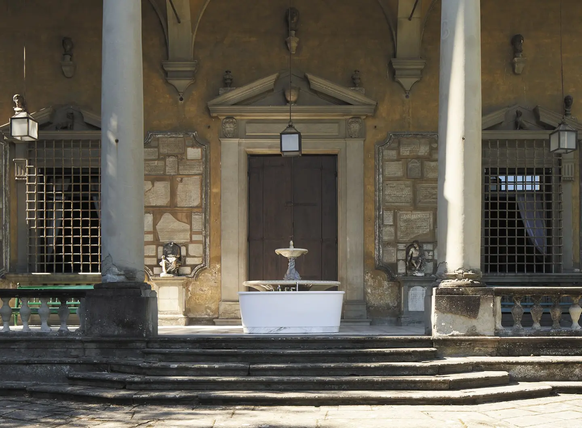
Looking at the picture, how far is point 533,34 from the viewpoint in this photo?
1404cm

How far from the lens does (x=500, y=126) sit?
13867mm

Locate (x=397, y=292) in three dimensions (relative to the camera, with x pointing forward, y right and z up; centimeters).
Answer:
(1358, 175, -130)

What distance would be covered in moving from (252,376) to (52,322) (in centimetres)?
561

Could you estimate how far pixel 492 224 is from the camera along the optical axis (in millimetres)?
13992

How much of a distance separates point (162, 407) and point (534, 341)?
177 inches

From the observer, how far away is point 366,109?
44.9 feet

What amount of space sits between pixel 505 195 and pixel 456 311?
4637 millimetres

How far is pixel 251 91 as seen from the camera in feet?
44.9

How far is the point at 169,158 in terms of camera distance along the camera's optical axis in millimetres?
13727

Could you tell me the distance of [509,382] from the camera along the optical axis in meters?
9.33

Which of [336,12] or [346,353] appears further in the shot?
[336,12]

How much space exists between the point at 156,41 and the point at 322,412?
8.08 meters

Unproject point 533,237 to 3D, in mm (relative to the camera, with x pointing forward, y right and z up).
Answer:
(13820, 4068, -389)

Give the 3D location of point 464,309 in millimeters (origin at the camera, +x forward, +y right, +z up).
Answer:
(9797, 2062, -1131)

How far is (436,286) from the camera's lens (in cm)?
1002

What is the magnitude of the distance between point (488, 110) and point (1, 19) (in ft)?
27.5

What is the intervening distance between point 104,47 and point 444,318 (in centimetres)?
533

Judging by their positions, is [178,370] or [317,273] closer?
[178,370]

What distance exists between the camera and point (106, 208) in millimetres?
10109

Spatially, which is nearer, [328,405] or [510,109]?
[328,405]
